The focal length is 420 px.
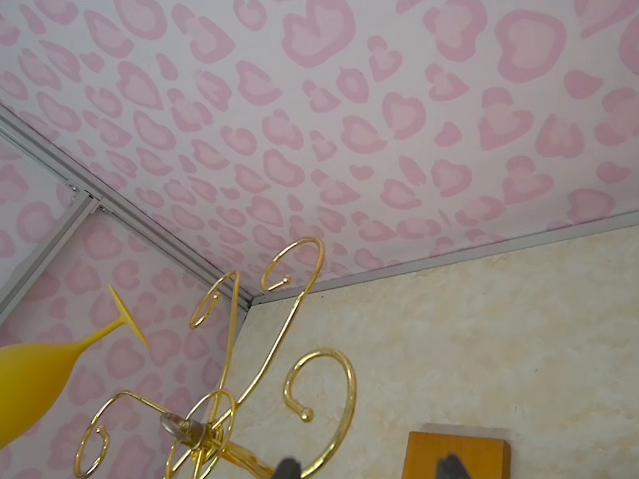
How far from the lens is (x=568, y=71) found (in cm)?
40.6

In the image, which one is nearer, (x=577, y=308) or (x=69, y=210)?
(x=577, y=308)

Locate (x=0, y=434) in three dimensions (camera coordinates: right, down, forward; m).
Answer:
(-0.269, 0.156, 0.384)

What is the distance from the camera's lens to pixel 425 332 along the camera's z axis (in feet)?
1.95

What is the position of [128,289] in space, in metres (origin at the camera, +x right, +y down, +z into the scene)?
(-0.385, 0.097, 0.899)

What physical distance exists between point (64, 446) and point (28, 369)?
0.48 metres

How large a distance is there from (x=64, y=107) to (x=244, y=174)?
0.31 meters

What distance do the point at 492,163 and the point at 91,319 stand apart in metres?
0.77

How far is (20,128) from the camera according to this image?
804 millimetres

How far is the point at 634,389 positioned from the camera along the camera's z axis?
373mm

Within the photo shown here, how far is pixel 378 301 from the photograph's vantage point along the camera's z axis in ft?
2.30

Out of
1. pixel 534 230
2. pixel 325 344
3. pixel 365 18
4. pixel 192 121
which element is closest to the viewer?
pixel 365 18

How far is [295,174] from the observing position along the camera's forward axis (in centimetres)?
66.9

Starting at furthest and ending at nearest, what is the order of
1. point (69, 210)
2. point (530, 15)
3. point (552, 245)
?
1. point (69, 210)
2. point (552, 245)
3. point (530, 15)

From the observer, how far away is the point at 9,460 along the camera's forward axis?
2.386 feet

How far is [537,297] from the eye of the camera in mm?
499

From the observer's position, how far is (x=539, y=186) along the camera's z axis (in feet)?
1.70

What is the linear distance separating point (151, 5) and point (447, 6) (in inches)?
14.27

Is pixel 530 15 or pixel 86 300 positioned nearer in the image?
pixel 530 15

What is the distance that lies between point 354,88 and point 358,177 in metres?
0.14

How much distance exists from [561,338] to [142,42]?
0.64m

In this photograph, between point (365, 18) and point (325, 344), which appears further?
point (325, 344)

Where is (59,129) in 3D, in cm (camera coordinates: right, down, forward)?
(-45.2, -18.2, 78.9)
